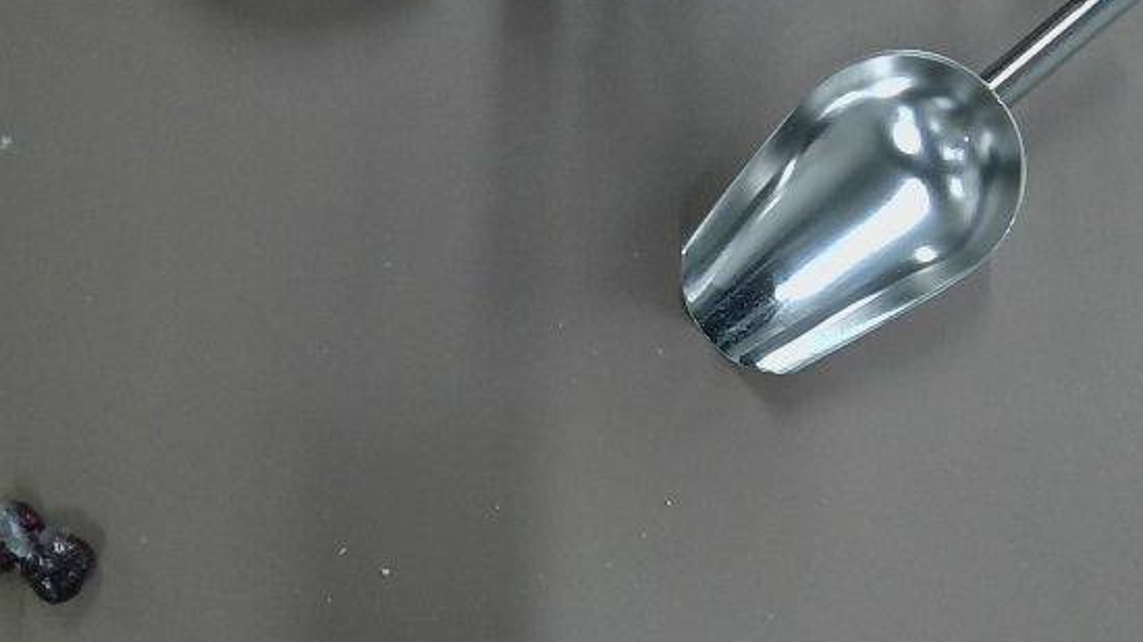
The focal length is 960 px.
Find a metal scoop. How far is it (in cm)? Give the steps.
Position in the image: (884, 188)
Edges: (889, 52), (997, 245)
Size in pixels = sqrt((997 - 889)**2 + (245 - 52)**2) = 221 px
Real size ~ 8.8 cm
Depth = focal length * real size / size in pixels = 960 * 8.8 / 221 = 38.2 cm
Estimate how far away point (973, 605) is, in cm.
39.5
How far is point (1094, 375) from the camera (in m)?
0.411
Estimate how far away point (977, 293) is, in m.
0.416
